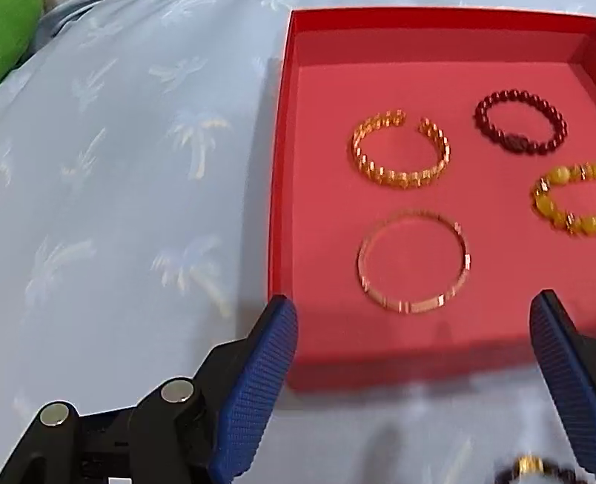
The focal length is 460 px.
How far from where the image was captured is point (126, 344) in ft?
0.702

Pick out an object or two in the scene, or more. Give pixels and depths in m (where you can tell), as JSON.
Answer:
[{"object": "yellow bead bracelet", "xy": [591, 196]}, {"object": "gold open cuff", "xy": [399, 158], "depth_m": 0.262}, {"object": "dark red bead bracelet", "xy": [517, 122]}, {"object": "thin gold bangle", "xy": [413, 262]}]

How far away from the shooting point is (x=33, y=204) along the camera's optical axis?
269 mm

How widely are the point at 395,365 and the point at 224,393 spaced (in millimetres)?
90

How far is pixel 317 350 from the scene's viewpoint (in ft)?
0.676

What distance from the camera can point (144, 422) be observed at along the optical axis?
0.076 metres

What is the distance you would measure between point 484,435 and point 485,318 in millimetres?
58

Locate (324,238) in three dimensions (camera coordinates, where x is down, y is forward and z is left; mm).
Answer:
(-2, 238, -14)

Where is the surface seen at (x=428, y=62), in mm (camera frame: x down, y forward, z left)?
(-134, 312, -95)

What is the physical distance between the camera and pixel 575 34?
0.278 m

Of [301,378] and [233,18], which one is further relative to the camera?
[233,18]

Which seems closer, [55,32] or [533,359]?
[533,359]

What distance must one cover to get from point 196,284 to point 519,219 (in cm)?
17.6

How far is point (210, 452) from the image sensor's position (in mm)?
73

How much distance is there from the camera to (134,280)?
23.2 cm

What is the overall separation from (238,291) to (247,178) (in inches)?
2.83

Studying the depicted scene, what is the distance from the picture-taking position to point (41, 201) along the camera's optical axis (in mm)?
270

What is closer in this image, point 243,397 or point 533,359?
point 243,397
